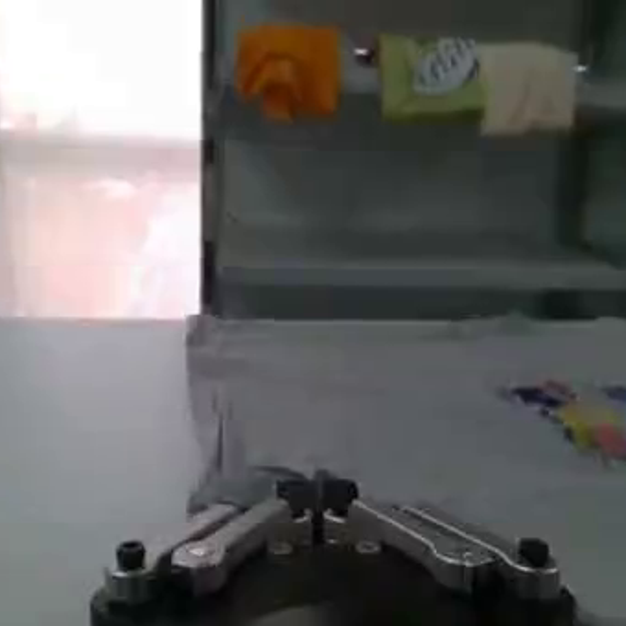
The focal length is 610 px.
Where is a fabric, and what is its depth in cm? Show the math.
Location: (288, 54)
Opposite edges: (236, 72), (339, 72)
Size in the image = 339 − 236 = 103 px
Actual size ≈ 18.3 cm
Depth = focal length × actual size / size in the image = 610 × 18.3 / 103 = 108.4 cm
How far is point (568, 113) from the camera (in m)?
1.148
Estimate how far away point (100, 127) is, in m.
1.613
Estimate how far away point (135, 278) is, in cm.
175.1
